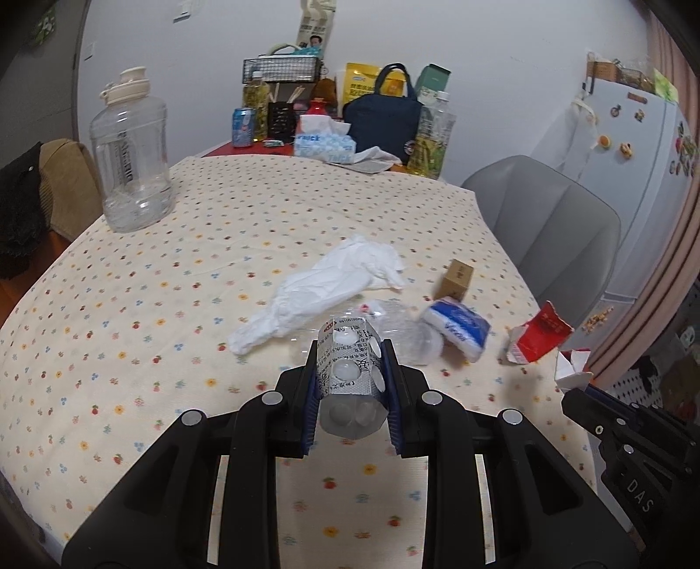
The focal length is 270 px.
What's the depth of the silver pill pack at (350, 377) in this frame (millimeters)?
I'd say 89 millimeters.

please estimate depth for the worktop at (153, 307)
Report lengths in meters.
Estimated at 0.199 meters.

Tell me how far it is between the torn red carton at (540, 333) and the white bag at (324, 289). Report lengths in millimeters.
It's about 235 millimeters.

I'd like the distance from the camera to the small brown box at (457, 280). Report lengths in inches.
Somewhere near 9.7 inches.

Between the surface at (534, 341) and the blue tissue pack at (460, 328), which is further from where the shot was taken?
That would be the surface at (534, 341).

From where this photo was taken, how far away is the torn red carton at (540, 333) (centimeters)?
The camera is 23.5 centimeters from the torn red carton at (540, 333).

